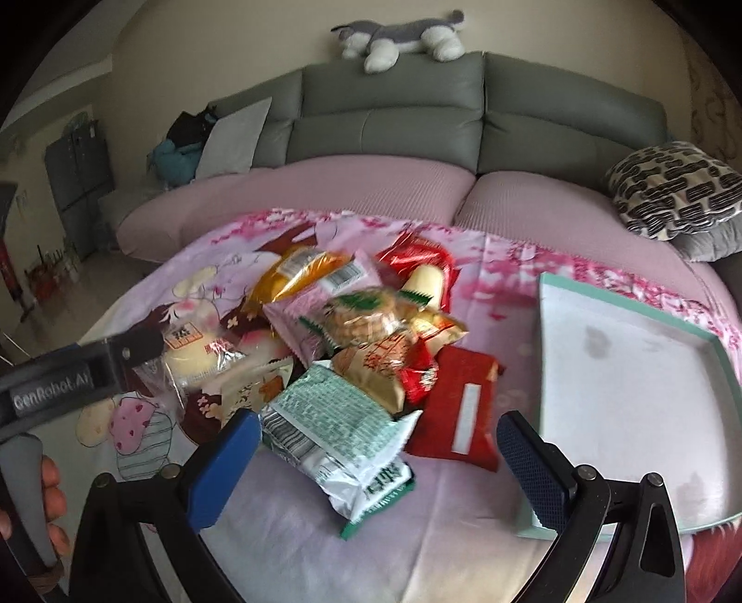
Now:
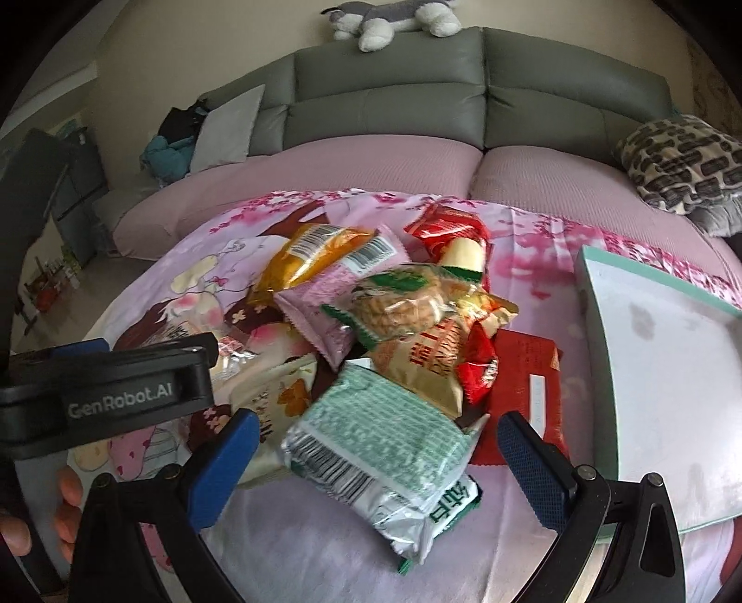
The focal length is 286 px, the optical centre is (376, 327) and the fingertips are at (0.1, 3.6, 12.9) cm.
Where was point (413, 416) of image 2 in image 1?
[354, 404]
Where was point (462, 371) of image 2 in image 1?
[403, 375]
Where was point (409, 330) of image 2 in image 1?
[364, 340]
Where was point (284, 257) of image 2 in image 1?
[274, 274]
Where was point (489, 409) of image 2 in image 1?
[425, 408]
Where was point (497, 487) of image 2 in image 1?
[433, 476]
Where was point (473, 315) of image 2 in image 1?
[424, 331]
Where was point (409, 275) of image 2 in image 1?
[369, 296]
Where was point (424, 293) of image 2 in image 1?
[378, 312]
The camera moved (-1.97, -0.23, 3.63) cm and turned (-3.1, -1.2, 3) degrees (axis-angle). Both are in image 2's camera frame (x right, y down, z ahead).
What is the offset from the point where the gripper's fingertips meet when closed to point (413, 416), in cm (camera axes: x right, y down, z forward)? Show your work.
Same point in image 1: (354, 404)
Lens distortion: small
Without the rotation = (354, 404) rotated by (3.1, 1.2, -3) degrees = (364, 388)
Shift in x = 364 − 413 = -49 px
Pixels from centre = 364 − 376 = -12 px
Depth = (focal length × move right − pixels from centre × move ahead) ÷ shift = (286 × (-1.97) − (-12) × 3.63) ÷ (-49) = (-563.42 − (-43.56)) ÷ (-49) = -519.86 ÷ (-49) = 10.6 cm
Right of the camera = (x − centre x) × depth ÷ focal length = (413 − 376) × 10.6 ÷ 286 = 1.4 cm
Down from the camera = (y − centre y) × depth ÷ focal length = (416 − 327) × 10.6 ÷ 286 = 3.3 cm
Offset = (right, down, depth) − fingertips = (1.4, 3.3, 10.6) − (0.1, 3.6, 12.9) = (1.3, -0.3, -2.3) cm
Would the fingertips close on that exact spot? yes
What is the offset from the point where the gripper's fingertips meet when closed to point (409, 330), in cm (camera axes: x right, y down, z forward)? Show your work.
Same point in image 1: (364, 340)
Lens distortion: small
Without the rotation = (364, 340) rotated by (3.1, 1.2, -3) degrees = (370, 325)
Shift in x = 370 − 409 = -39 px
Pixels from centre = 370 − 376 = -6 px
Depth = (focal length × move right − pixels from centre × move ahead) ÷ shift = (286 × (-1.97) − (-6) × 3.63) ÷ (-39) = (-563.42 − (-21.78)) ÷ (-39) = -541.64 ÷ (-39) = 13.9 cm
Right of the camera = (x − centre x) × depth ÷ focal length = (409 − 376) × 13.9 ÷ 286 = 1.6 cm
Down from the camera = (y − centre y) × depth ÷ focal length = (330 − 327) × 13.9 ÷ 286 = 0.1 cm
Offset = (right, down, depth) − fingertips = (1.6, 0.1, 13.9) − (0.1, 3.6, 12.9) = (1.5, -3.5, 1.0) cm
Would the fingertips close on that exact spot? no
